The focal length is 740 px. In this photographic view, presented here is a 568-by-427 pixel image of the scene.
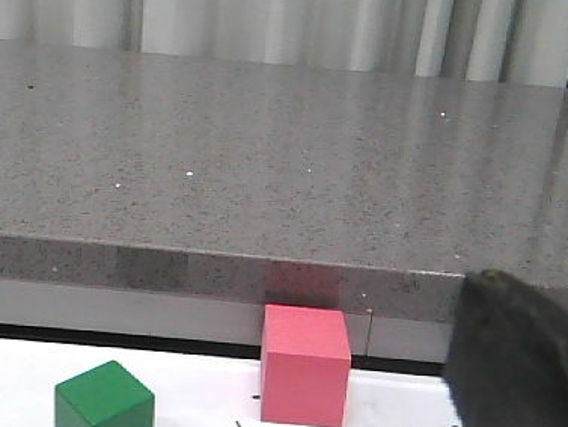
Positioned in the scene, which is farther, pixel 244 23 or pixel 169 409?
pixel 244 23

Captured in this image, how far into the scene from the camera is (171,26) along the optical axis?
3.671 ft

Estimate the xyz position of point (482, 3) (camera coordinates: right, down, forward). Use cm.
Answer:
(30.5, -32.2, 114.5)

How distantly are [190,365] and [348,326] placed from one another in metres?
0.131

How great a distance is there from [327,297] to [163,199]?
17.0cm

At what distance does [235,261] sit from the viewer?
582 millimetres

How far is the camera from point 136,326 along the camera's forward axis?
614 millimetres

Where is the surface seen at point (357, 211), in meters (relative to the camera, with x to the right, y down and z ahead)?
(0.066, -0.002, 0.674)

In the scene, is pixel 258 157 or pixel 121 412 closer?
pixel 121 412

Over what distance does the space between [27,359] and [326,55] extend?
75.3 centimetres

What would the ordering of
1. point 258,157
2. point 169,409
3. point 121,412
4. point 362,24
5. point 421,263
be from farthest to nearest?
point 362,24, point 258,157, point 421,263, point 169,409, point 121,412

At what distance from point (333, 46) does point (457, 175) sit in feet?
1.509

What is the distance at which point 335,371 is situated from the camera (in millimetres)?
539

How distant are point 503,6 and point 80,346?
0.852 metres

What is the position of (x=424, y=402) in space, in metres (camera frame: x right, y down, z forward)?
(0.106, 0.143, 0.602)

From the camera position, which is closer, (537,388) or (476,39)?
(537,388)

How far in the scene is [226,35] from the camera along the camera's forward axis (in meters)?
1.166

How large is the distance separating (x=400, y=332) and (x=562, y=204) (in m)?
0.237

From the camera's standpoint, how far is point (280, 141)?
826 millimetres

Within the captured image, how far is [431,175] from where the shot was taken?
777 mm

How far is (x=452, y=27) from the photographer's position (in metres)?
1.179

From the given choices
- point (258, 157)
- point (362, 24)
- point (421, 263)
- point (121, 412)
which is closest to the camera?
point (121, 412)

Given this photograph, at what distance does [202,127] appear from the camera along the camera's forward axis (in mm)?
842
